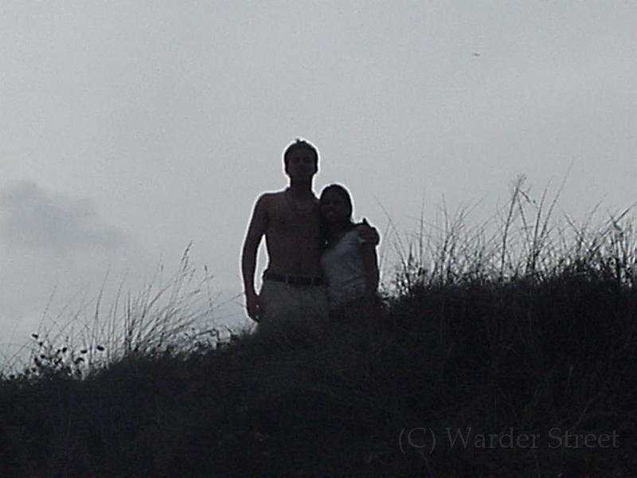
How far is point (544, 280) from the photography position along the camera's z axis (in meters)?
15.2

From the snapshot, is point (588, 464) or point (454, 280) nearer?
point (588, 464)

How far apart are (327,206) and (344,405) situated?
4.17 m

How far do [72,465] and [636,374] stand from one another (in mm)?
3386

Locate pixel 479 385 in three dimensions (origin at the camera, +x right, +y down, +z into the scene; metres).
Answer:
(0.95, 0.86, 13.80)

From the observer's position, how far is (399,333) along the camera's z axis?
14930 millimetres

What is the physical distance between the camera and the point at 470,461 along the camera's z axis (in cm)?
1245

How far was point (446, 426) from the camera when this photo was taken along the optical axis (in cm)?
1308

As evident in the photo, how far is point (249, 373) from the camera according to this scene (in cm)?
1523

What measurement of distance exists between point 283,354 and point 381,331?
2.78 feet

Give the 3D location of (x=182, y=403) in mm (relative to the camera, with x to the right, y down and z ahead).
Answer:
(-857, 1038, 14828)

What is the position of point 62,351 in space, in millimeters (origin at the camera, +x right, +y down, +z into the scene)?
(-1823, 802, 16734)

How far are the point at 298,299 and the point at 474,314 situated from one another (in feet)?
9.81

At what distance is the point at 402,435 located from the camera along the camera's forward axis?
1309 cm

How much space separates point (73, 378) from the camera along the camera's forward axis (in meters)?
16.1

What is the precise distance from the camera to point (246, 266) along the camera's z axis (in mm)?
18516

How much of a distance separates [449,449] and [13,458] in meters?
3.17

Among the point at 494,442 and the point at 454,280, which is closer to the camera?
the point at 494,442

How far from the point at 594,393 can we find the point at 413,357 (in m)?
1.31

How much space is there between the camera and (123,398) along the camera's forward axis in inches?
601
